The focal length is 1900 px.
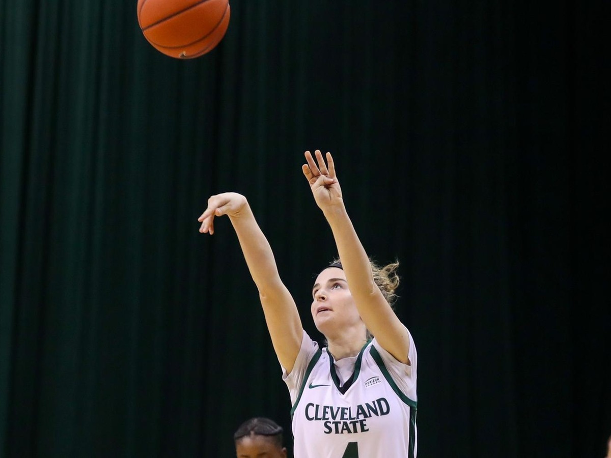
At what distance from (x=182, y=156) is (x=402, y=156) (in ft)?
5.18

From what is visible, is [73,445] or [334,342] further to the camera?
[73,445]

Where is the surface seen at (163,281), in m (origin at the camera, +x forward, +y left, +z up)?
(13.30, 1.00, -0.37)

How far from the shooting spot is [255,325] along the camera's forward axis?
13.1 metres

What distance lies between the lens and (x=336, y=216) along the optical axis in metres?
6.15

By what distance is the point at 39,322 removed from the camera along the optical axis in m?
13.3

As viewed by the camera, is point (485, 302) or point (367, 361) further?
point (485, 302)

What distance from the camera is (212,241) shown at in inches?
526

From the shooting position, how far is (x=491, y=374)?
13.1 metres

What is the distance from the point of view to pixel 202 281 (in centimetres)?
1326

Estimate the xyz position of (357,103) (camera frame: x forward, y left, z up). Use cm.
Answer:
(1371, -38, 91)

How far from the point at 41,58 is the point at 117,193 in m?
1.17

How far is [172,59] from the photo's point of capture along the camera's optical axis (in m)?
13.8

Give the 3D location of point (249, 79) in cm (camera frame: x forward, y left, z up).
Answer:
(1369, 40, 108)

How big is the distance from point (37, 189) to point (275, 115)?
178 cm

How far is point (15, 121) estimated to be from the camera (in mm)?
13635

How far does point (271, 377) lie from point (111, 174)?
193 cm

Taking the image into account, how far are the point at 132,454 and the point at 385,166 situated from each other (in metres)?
2.74

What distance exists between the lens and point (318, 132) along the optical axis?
13.6 m

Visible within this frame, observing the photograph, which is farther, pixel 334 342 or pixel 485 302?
pixel 485 302

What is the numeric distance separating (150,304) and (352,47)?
7.94 ft
